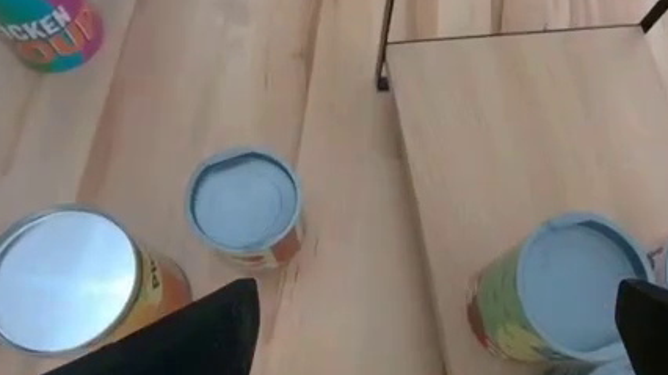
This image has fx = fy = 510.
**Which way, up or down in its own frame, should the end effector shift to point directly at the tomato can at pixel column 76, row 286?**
down

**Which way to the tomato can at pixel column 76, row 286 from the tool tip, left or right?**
left

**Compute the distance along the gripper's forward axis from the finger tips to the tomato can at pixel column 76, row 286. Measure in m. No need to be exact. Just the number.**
0.10

